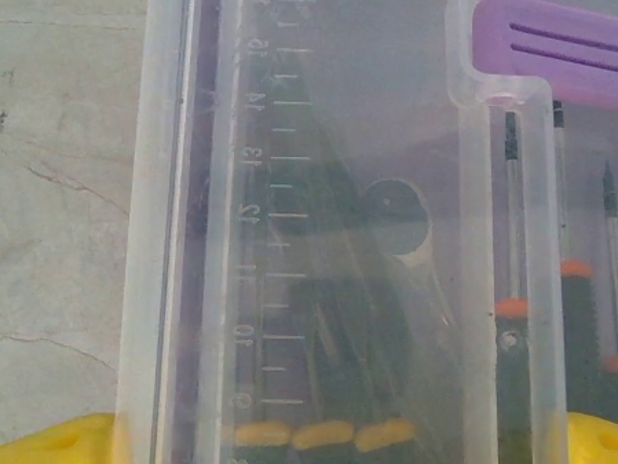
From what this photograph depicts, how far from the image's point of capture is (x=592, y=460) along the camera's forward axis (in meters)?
0.08

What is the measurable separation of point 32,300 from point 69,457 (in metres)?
0.13

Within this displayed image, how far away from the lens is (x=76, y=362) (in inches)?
7.45

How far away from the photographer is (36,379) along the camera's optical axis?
187 millimetres

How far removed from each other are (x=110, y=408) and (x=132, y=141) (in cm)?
9.6

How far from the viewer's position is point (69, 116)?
0.20m

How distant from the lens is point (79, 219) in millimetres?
197

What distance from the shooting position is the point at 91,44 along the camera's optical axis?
0.21m

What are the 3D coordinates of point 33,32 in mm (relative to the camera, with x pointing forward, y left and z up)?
(205, 102, 74)

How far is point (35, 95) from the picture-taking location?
0.661 ft

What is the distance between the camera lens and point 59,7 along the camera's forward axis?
8.16 inches

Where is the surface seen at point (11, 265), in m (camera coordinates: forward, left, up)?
(0.192, 0.104, -0.012)
